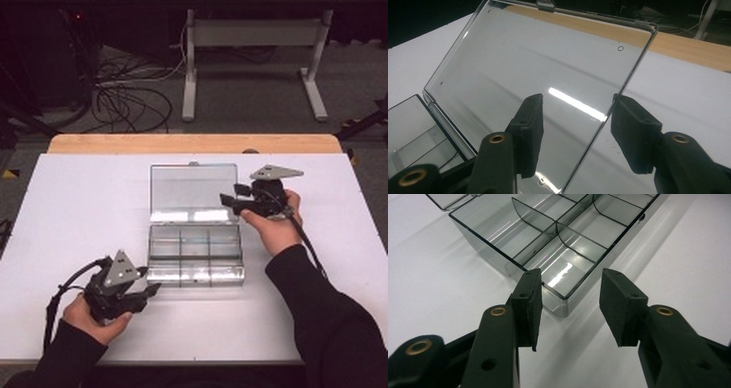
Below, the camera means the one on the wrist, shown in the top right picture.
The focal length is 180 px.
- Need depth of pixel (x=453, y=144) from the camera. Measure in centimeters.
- I'd estimate 12.9 cm.
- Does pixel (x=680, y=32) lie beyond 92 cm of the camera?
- Yep
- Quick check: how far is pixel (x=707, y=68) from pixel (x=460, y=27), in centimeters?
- I get 47.2 cm.
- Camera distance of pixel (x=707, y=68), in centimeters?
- Roughly 21.5 cm from the viewpoint.
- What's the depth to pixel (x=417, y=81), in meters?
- 0.276 m.
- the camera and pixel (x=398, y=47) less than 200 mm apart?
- Nope
